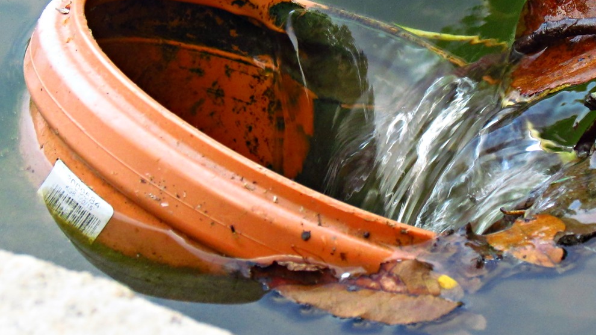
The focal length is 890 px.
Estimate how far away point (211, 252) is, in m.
0.32
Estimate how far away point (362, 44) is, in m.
0.44
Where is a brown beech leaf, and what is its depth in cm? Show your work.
Position in the image: (380, 294)
Endpoints: (281, 294), (459, 302)
Size in pixels = √((459 - 281)² + (302 - 294)²) = 178 px
Physical size ≈ 6.1 cm
Depth = focal length · physical size / size in pixels = 890 · 6.1 / 178 = 30.5 cm
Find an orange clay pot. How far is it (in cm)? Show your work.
Position in the image: (190, 126)
Endpoints: (55, 0), (372, 270)
Size in pixels = √((372 - 55)² + (270 - 0)²) = 416 px
Physical size ≈ 15.3 cm
Depth = focal length · physical size / size in pixels = 890 · 15.3 / 416 = 32.7 cm
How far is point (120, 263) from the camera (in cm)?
32.6
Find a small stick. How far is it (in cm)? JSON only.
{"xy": [572, 30], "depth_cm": 41.9}
